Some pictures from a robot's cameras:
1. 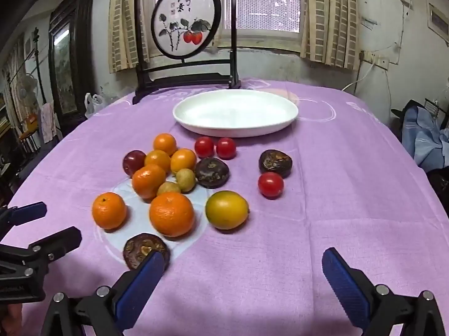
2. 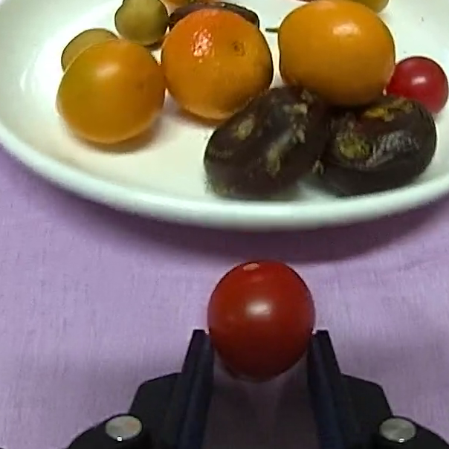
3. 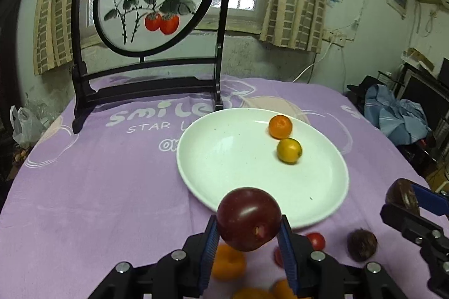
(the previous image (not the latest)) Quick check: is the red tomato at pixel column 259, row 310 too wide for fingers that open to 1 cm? Yes.
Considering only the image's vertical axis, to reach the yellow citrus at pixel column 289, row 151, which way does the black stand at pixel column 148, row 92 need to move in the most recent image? down
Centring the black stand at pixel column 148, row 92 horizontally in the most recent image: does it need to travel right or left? right
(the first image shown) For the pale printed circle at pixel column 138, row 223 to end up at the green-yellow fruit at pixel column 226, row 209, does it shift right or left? right
